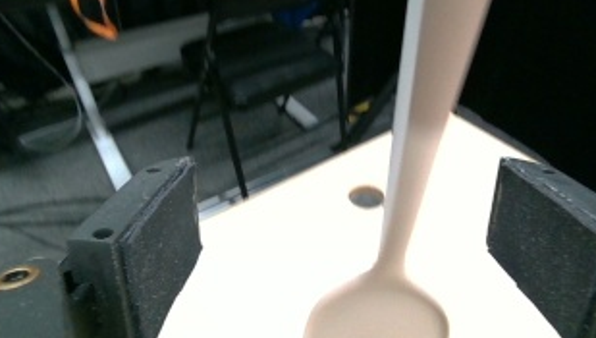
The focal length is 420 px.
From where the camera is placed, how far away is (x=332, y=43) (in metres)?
1.46

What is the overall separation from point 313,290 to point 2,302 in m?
0.40

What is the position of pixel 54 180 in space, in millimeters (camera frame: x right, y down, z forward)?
(-868, 42, 1534)

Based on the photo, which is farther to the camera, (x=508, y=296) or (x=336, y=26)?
(x=336, y=26)

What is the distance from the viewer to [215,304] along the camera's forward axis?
434 millimetres

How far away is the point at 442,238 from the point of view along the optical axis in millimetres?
496

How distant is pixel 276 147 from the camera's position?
5.514 feet

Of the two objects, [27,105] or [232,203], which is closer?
[232,203]

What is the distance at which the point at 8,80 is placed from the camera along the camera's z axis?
5.876ft

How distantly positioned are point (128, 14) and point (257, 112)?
24.34 inches

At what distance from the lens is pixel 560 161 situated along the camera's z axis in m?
1.39

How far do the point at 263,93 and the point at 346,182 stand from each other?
70.5 cm

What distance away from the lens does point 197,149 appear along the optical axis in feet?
5.47

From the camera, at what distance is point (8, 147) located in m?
1.45

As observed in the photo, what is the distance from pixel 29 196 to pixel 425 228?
56.85 inches

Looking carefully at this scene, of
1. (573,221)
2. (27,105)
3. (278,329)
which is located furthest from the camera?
(27,105)

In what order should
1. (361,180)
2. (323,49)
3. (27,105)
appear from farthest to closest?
(27,105)
(323,49)
(361,180)

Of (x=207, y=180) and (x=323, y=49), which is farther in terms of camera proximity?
(x=207, y=180)

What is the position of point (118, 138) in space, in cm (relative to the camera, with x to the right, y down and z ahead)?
(-72.1, -12.4, 172.7)

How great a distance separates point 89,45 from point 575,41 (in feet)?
5.15

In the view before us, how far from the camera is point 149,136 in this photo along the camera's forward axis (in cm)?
173.6

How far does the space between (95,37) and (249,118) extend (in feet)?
2.11

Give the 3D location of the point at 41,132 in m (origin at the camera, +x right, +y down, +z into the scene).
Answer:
(-1.041, -0.148, 1.751)
